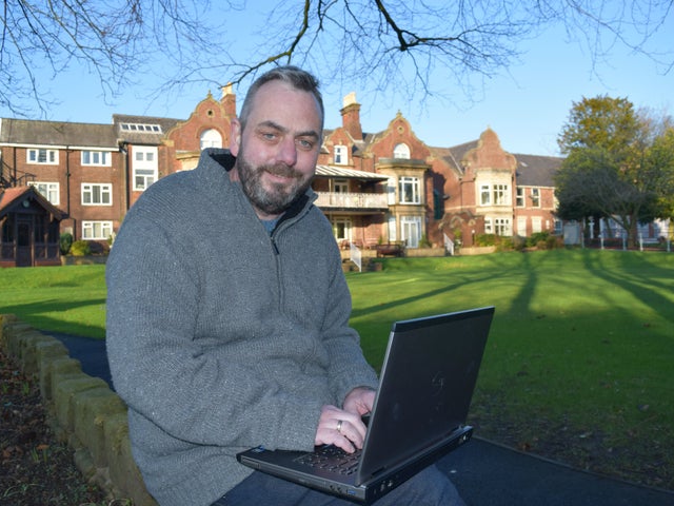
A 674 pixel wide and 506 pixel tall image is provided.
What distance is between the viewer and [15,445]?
4.07 meters

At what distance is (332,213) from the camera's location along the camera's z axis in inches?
1575

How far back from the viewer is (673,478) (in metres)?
3.59

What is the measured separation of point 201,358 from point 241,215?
0.63 meters

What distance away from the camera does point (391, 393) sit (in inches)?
62.8

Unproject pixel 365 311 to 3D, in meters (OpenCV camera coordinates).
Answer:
(0.57, 1.14, 11.15)

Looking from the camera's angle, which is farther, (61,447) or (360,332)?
(360,332)

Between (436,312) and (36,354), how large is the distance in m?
6.53

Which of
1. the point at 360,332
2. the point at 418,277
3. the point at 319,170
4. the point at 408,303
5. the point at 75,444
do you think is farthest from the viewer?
the point at 319,170

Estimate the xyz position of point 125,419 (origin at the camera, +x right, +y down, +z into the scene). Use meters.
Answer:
(-1.14, 0.89, 3.06)

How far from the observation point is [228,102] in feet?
136

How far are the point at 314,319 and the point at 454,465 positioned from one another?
2.14 m

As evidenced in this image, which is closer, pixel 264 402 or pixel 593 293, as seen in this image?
pixel 264 402

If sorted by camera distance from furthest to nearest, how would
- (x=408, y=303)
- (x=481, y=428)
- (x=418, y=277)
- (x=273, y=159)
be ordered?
(x=418, y=277) → (x=408, y=303) → (x=481, y=428) → (x=273, y=159)

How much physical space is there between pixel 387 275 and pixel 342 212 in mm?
17202

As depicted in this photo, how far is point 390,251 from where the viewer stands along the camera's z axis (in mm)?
38344

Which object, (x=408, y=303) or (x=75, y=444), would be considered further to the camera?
(x=408, y=303)

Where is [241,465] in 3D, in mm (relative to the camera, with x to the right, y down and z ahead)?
(-328, 731, 1959)

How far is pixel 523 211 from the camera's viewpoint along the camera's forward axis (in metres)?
52.5

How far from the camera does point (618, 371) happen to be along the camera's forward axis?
230 inches

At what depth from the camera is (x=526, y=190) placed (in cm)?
5262

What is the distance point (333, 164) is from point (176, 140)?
11.1 meters

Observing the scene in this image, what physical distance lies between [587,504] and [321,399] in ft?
6.62
